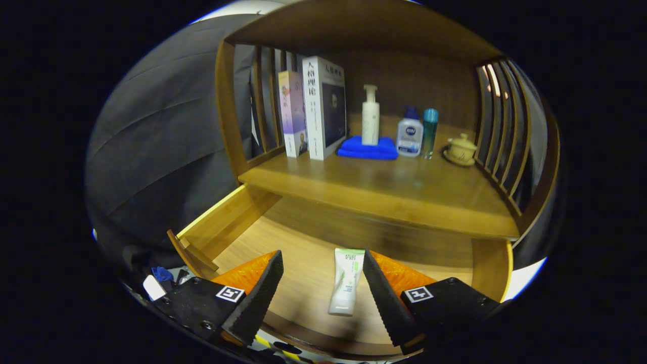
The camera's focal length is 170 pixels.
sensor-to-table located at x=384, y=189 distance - 9 in
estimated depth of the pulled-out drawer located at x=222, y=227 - 11 in
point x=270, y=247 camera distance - 11 in
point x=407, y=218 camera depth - 7 in
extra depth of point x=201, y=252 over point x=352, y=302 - 2 in
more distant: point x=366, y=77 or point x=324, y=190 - point x=366, y=77
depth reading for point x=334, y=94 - 13 in
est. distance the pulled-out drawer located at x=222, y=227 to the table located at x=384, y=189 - 12 in
